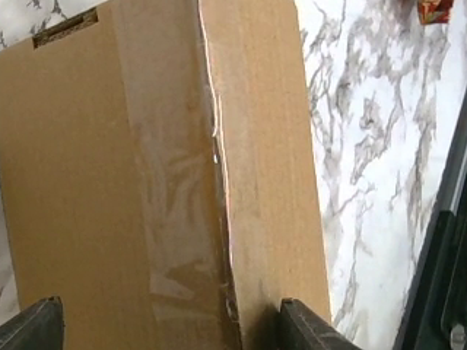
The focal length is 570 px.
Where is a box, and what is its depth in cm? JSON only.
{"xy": [151, 120], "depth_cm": 14.2}
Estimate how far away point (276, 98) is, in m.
0.153
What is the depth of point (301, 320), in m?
0.126
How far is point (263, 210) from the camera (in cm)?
14.4
